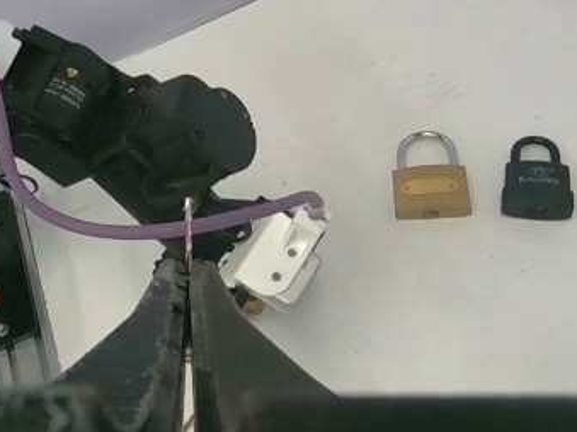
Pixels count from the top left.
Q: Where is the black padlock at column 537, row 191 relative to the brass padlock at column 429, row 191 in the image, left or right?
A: right
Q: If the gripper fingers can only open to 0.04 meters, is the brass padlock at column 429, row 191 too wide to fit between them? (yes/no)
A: yes
